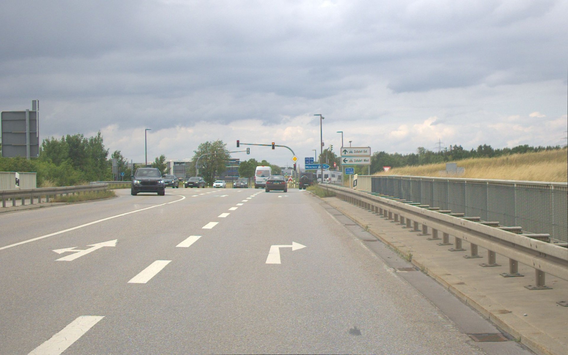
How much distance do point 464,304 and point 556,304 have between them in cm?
115

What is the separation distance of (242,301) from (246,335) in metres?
2.30

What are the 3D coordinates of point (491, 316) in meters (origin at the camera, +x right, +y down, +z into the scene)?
(2.10, 1.42, 10.17)

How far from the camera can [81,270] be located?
600 inches

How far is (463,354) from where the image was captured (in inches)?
331

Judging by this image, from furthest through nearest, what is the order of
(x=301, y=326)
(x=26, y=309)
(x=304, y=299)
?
(x=304, y=299) → (x=26, y=309) → (x=301, y=326)

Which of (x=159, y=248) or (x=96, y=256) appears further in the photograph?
(x=159, y=248)

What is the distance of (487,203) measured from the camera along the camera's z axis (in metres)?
19.6

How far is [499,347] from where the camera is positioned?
8759 mm

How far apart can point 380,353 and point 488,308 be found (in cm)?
256

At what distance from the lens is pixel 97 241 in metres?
21.2

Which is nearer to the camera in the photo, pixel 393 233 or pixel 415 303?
pixel 415 303

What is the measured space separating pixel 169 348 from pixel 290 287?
4696 mm

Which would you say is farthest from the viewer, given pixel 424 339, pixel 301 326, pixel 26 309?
pixel 26 309

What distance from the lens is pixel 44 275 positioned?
47.5 feet

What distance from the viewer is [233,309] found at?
36.3 feet

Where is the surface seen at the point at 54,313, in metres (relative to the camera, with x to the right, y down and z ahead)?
(-2.40, 1.46, 10.65)

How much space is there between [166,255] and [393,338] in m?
9.50

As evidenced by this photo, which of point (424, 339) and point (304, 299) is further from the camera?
point (304, 299)

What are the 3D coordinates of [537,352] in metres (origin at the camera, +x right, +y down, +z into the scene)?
(2.08, 1.44, 8.26)

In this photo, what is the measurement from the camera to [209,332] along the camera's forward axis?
31.3 feet

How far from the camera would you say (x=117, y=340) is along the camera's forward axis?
8.96 metres

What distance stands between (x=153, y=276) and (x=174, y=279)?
54 cm
